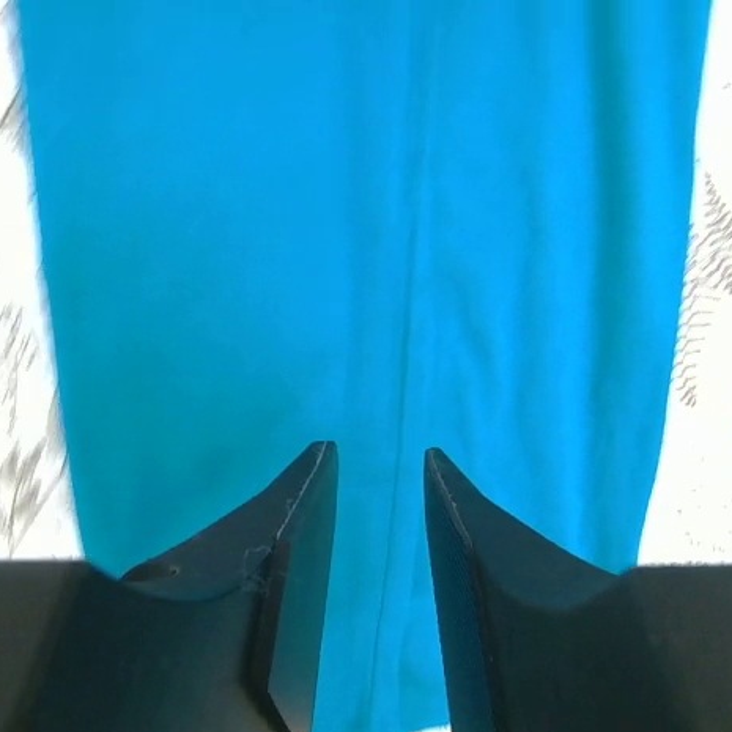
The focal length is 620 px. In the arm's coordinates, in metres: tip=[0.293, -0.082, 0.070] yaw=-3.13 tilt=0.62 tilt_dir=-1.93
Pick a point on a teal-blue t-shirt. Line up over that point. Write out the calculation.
Teal-blue t-shirt: at (378, 227)
Spot straight below the gripper: (333, 387)
Gap right in the picture ≈ 0.015 m
Gap up in the picture ≈ 0.051 m
Picture right, in the arm's axes = (cos(yaw), sin(yaw)) = (cos(-3.13), sin(-3.13)) = (-1.000, -0.012)
Picture up, in the arm's axes = (-sin(yaw), cos(yaw)) = (0.012, -1.000)
Move = gap right × picture right + gap up × picture up = 0.015 × (-1.000, -0.012) + 0.051 × (0.012, -1.000) = (-0.014, -0.051) m
Target = tip + move = (0.293, -0.082) + (-0.014, -0.051) = (0.279, -0.133) m
Length of the move = √((-0.014)² + (-0.051)²) = 0.053 m
Already lined up (within 0.02 m)? 0.053 ≥ 0.02, so no
